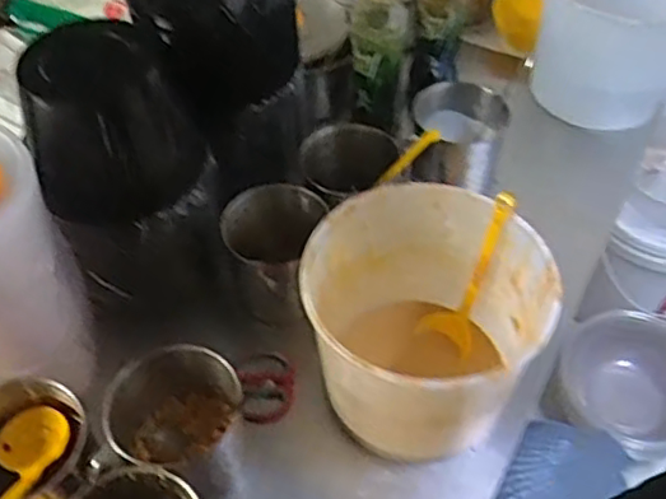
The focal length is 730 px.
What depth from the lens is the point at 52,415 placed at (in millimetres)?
662

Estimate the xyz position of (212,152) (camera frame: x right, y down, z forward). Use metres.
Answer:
(-0.130, -0.105, 0.785)

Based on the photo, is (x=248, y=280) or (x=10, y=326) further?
(x=248, y=280)

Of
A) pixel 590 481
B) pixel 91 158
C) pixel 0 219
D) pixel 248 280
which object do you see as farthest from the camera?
pixel 590 481

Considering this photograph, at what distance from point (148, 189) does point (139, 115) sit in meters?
0.08

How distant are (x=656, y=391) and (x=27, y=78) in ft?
4.49

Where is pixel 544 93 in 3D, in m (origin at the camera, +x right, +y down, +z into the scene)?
(0.283, -0.209, 0.972)

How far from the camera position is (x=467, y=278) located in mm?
728

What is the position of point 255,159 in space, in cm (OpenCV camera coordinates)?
(-8.4, -9.7, 78.8)

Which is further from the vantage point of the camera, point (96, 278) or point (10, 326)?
point (96, 278)

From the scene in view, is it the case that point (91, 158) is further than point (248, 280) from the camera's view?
No

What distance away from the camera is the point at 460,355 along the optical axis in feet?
2.45

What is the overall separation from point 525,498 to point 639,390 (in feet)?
1.82

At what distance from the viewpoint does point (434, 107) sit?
889mm

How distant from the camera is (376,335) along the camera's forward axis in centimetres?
77.8

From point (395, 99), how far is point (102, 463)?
559mm

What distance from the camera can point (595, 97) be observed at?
948 millimetres

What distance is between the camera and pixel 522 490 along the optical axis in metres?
1.11

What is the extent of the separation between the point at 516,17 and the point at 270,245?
0.59 metres

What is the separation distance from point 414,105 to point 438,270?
253 mm

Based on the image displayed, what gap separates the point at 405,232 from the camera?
0.70 meters

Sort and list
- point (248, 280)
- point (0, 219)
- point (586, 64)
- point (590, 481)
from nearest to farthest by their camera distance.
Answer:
point (0, 219)
point (248, 280)
point (586, 64)
point (590, 481)

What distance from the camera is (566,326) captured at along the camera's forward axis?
1.50 m
